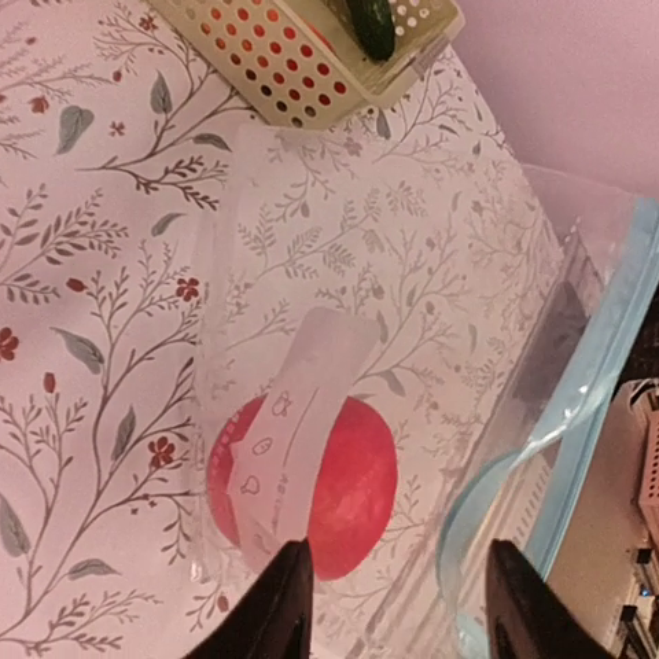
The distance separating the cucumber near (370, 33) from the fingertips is 39.7 centimetres.
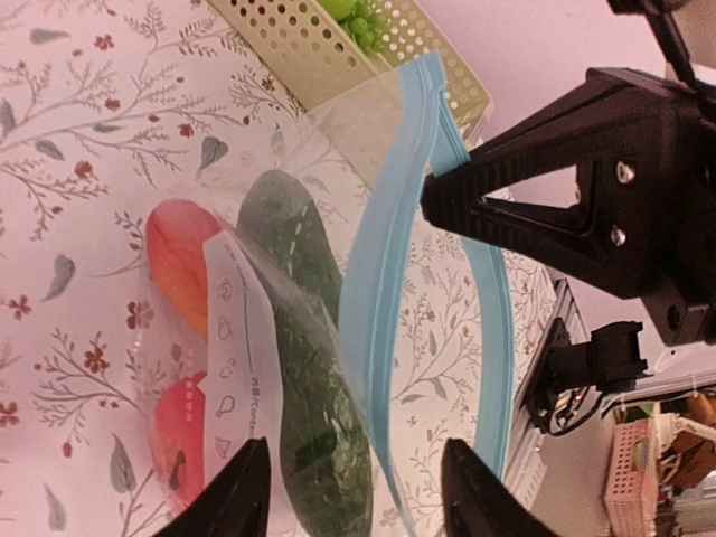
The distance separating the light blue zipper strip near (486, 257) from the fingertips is 8.3 centimetres.
